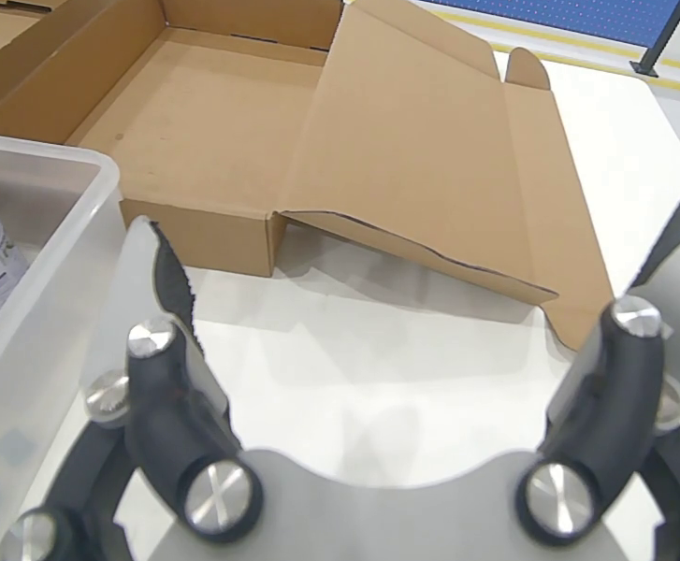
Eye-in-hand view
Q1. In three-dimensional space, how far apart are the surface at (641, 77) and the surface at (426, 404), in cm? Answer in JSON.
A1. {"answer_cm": 266.0}

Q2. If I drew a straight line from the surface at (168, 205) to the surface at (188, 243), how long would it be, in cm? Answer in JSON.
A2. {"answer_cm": 3.8}

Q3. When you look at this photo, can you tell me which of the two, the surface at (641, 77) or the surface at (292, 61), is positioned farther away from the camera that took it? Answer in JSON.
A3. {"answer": "surface at (641, 77)"}

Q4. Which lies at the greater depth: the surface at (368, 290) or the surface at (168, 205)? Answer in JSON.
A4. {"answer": "surface at (368, 290)"}

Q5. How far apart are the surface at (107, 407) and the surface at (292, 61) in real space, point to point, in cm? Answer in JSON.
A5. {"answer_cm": 47.1}

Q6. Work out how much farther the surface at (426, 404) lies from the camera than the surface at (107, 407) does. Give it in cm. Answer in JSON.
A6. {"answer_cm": 20.2}

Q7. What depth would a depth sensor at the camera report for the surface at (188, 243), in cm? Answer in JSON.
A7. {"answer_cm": 31.0}

